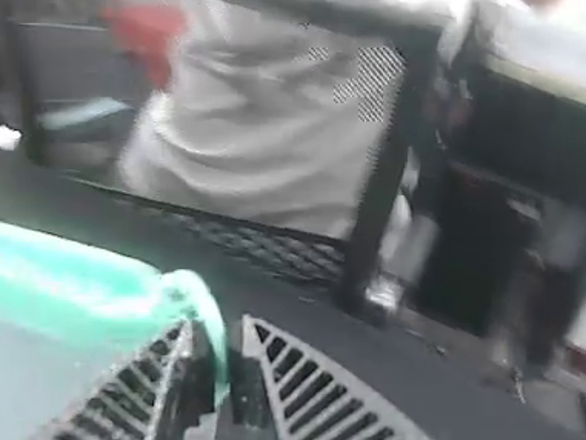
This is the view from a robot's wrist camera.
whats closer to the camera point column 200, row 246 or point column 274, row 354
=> Point column 274, row 354.
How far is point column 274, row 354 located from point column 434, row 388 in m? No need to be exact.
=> 0.38 m.
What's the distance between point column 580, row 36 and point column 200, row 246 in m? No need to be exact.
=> 1.14 m.
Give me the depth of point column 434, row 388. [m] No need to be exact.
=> 0.48 m.
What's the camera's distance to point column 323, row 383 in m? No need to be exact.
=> 0.11 m.
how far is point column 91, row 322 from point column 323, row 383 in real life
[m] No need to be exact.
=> 0.05 m.
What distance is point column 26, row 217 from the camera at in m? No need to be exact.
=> 0.53 m.
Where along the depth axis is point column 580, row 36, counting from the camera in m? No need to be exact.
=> 1.41 m.
